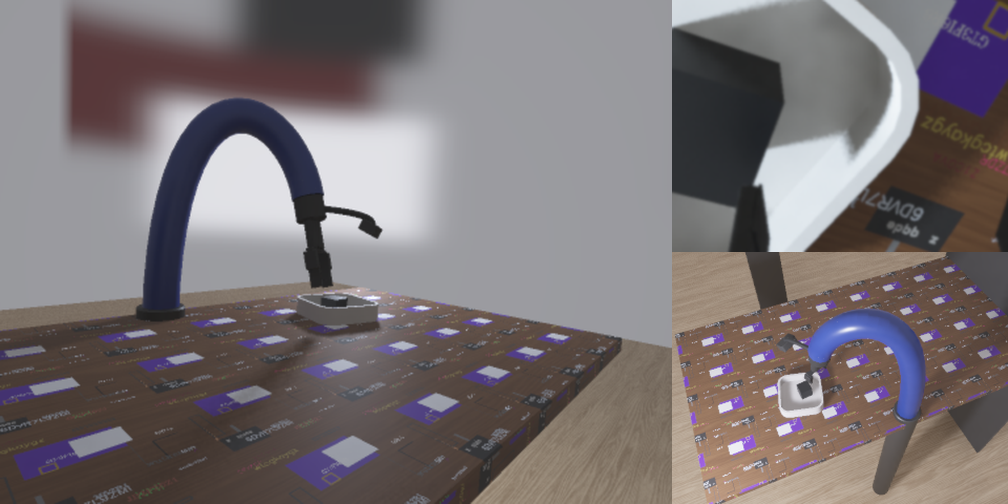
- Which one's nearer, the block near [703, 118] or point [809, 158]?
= block near [703, 118]
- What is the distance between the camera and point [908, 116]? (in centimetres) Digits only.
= 16
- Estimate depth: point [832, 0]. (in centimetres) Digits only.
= 14
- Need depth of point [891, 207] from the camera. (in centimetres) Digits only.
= 22
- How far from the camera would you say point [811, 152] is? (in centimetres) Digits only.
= 20
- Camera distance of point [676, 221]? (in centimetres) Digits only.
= 20
